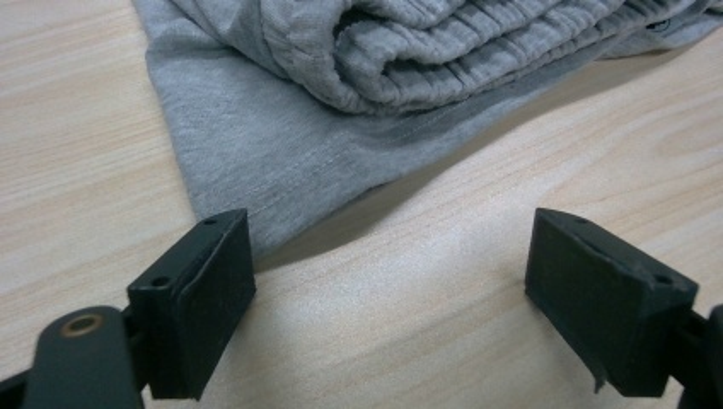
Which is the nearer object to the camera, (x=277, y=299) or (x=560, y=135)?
(x=277, y=299)

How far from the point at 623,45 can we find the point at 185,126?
16.4cm

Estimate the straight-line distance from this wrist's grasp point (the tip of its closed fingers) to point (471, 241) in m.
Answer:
0.02

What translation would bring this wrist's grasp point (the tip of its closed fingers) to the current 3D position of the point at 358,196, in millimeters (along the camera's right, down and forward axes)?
(-11, -9, 2)

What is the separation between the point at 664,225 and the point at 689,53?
3.55 inches

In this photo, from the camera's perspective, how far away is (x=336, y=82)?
0.10m

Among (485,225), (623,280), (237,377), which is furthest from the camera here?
(485,225)

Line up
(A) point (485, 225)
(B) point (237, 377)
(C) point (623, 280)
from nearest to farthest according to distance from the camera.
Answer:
(C) point (623, 280), (B) point (237, 377), (A) point (485, 225)

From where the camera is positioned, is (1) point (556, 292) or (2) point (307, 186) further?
(2) point (307, 186)

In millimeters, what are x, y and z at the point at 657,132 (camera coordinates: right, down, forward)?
(105, -25, 129)

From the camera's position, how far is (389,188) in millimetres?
116

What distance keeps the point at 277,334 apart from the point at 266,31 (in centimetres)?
9.0

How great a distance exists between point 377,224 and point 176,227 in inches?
2.32

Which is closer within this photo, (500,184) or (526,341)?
(526,341)

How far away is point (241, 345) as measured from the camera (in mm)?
92

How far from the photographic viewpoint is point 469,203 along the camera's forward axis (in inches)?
4.48

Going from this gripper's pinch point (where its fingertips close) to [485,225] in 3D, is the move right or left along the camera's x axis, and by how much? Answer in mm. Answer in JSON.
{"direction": "right", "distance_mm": 27}

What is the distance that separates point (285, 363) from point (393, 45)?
0.09 m

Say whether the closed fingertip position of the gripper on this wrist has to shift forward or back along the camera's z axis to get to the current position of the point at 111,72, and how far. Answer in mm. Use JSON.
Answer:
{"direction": "forward", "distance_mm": 29}

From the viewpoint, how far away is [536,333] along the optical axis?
9.4 cm

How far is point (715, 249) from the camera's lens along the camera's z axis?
4.21 inches

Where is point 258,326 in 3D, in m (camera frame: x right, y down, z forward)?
(-0.026, 0.031, 0.094)

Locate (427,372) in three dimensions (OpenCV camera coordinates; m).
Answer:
(0.016, 0.041, 0.089)

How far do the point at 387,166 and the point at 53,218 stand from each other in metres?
0.10

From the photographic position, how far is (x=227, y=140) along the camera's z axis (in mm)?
118

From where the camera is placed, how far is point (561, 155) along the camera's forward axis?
0.12 m

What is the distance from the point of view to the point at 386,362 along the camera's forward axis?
9.0 centimetres
